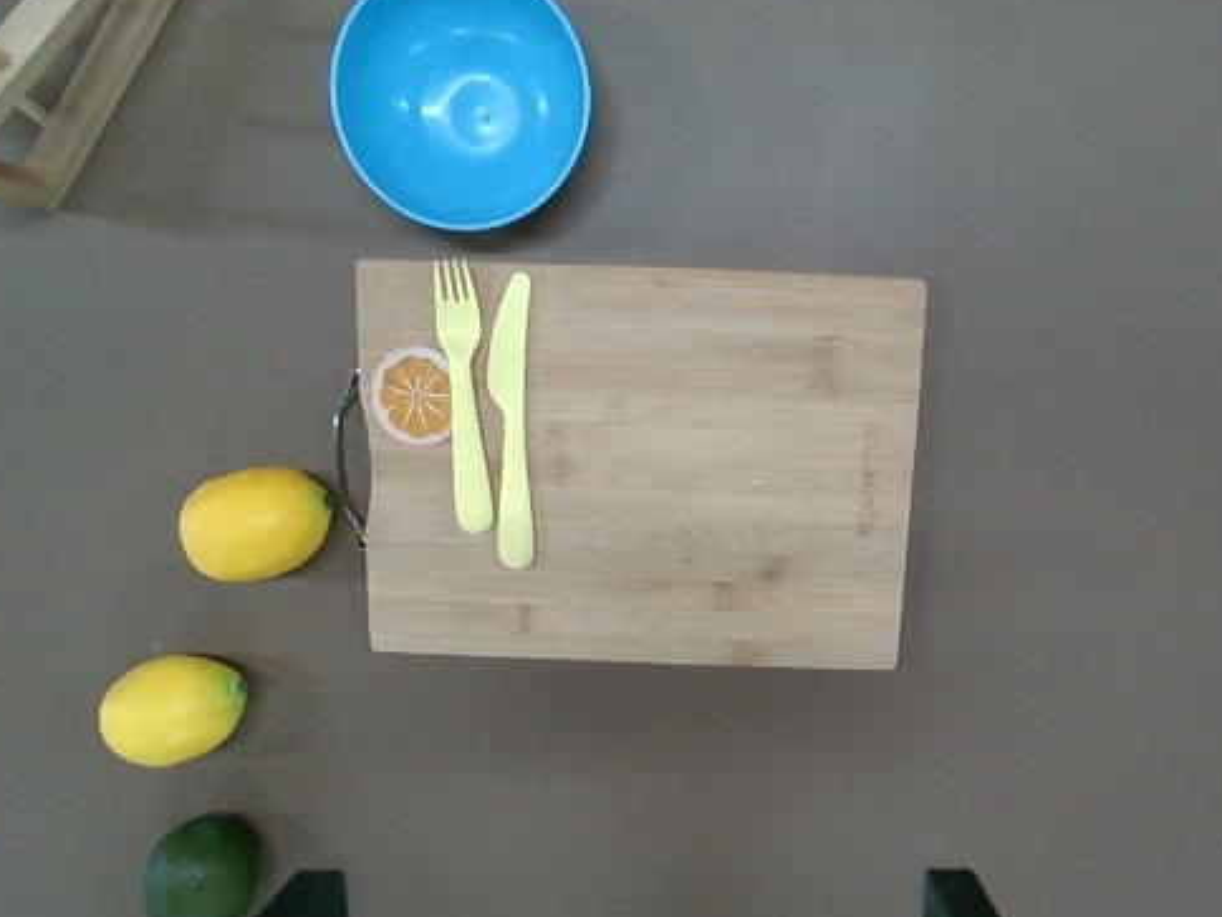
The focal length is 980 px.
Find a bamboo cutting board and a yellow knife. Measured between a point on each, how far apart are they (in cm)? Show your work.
Bamboo cutting board: pixel (723, 415), depth ≈ 57.9 cm
Yellow knife: pixel (508, 344), depth ≈ 56.8 cm
Offset across the image ≈ 13.1 cm
Depth offset = 57.9 − 56.8 = 1.1 cm
Straight-line distance = √(offset across the image² + depth offset²) = √(13.1² + 1.1²) = 13.1 cm
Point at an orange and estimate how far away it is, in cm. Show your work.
Pixel: (407, 382)
Edge pixels: (411, 347), (411, 443)
Size in the image = 443 − 347 = 96 px
Physical size ≈ 5.6 cm
Depth = focal length × physical size ÷ size in the image = 980 × 5.6 ÷ 96 = 57.2 cm
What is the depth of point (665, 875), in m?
0.656
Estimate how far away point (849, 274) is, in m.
0.573
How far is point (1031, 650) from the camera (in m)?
0.622
